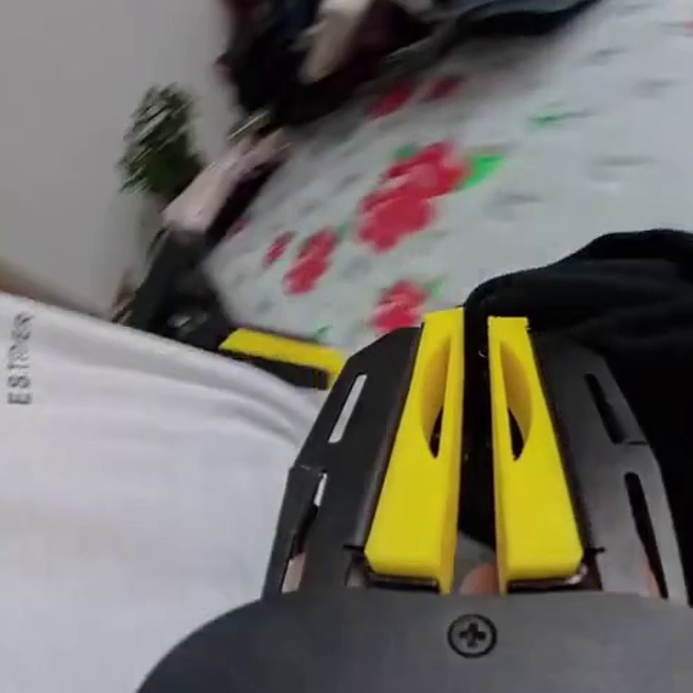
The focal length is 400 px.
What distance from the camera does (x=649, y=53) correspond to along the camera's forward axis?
0.283 metres

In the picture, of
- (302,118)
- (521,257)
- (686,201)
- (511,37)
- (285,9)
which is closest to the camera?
(686,201)

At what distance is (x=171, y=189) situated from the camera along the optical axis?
4.211 feet

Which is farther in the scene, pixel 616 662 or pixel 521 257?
pixel 521 257

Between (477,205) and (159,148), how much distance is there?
1.225 m

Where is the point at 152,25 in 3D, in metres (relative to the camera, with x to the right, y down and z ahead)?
(-0.873, -1.219, 1.231)

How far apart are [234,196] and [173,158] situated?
475 millimetres

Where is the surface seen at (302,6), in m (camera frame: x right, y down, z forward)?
(-0.142, -0.704, 0.676)

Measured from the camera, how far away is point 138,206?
4.973 ft

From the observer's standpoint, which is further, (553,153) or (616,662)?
(553,153)

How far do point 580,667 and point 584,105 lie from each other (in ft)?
1.564

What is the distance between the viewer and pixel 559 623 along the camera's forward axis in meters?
0.041

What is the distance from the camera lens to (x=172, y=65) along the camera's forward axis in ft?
4.407

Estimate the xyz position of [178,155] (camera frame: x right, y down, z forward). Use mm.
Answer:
(-600, -618, 1240)

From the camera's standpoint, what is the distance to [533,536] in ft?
0.188

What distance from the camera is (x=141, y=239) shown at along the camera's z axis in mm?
1578

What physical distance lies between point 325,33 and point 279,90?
0.853 ft

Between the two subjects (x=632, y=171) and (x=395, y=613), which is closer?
(x=395, y=613)

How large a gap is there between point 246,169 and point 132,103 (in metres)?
0.913

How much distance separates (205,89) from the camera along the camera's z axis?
1436 millimetres

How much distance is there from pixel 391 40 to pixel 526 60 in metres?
0.300

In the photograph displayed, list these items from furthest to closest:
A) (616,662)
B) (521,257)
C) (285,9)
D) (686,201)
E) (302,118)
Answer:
(302,118)
(285,9)
(521,257)
(686,201)
(616,662)

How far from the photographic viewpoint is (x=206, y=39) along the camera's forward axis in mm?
1347
